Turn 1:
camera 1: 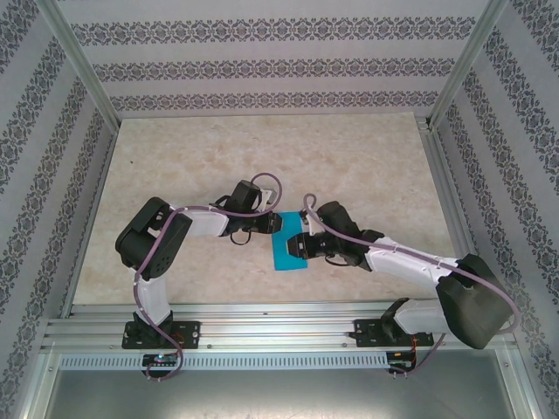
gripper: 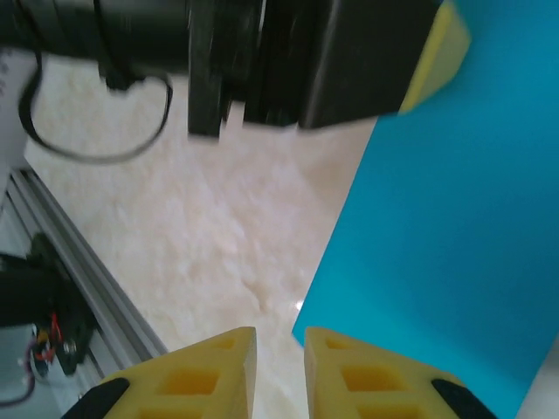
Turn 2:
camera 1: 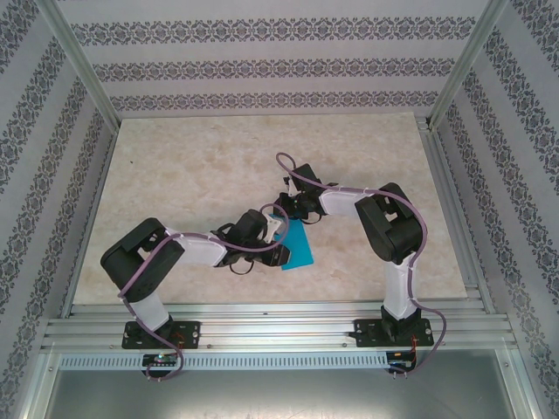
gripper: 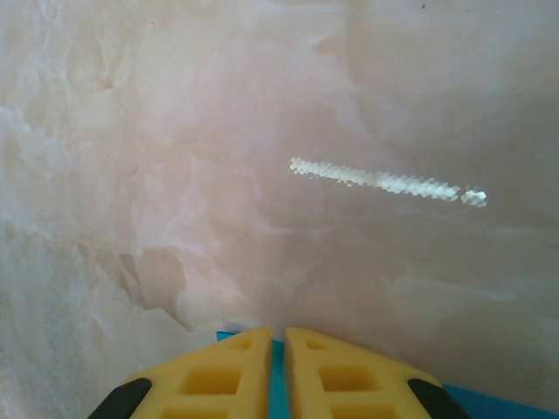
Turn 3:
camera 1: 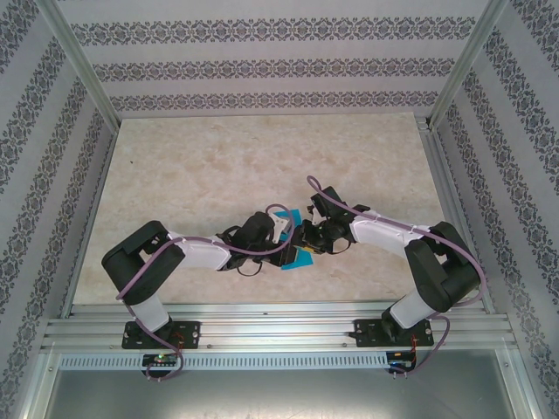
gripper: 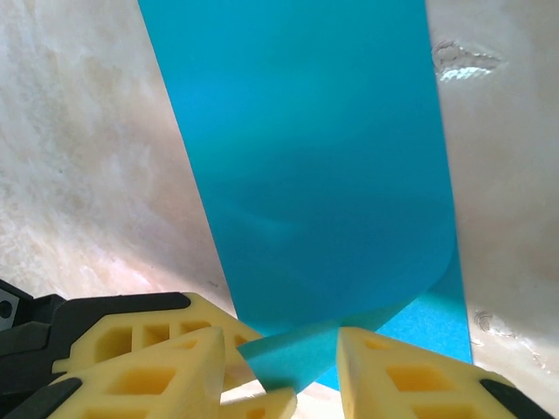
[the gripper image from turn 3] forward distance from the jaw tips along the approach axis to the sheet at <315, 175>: 0.036 m.
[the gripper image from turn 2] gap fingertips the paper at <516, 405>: 0.053 m.
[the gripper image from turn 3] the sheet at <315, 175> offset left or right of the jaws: Right 0.011 m.
